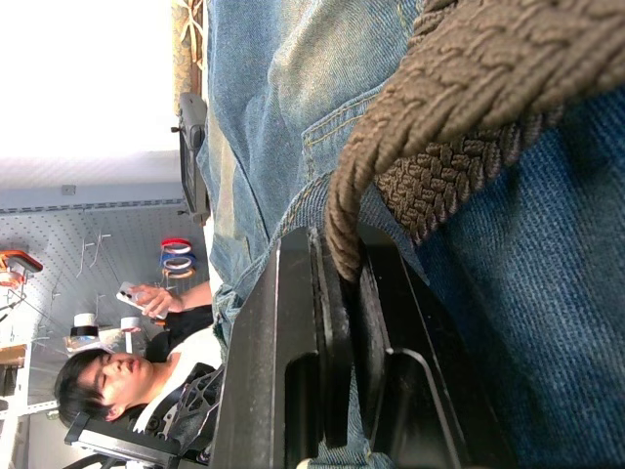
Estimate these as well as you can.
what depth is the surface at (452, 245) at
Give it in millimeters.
98 millimeters.
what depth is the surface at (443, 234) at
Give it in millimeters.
100 millimeters.
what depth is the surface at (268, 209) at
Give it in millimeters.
242 millimeters.
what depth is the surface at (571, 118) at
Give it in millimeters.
69 millimeters.
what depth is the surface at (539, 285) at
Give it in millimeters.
76 millimeters.
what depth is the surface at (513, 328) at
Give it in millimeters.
81 millimeters.
